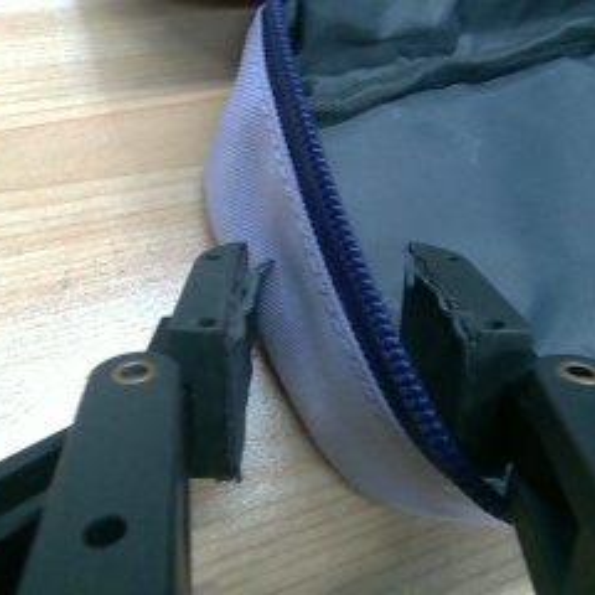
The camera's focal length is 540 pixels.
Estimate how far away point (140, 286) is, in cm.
11.1
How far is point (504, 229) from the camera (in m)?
0.122
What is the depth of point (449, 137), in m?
0.133
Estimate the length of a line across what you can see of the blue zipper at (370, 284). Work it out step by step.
Real size ≈ 7.2 cm
Opposite edges: (263, 45), (462, 488)
Size in pixels = √((462 − 263)² + (488 − 45)²) = 486 px
